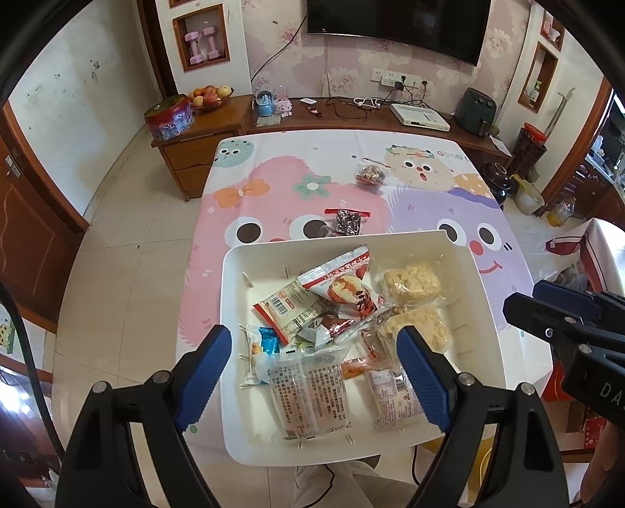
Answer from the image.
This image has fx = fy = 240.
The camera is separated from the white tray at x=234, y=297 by 28.2 cm.
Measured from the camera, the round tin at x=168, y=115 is 78.7 cm away.
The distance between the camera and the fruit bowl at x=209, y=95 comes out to 91.5 cm.
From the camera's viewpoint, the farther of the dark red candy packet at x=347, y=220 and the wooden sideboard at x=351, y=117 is the wooden sideboard.
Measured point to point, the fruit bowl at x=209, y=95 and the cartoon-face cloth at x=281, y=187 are 97.2 cm apart.
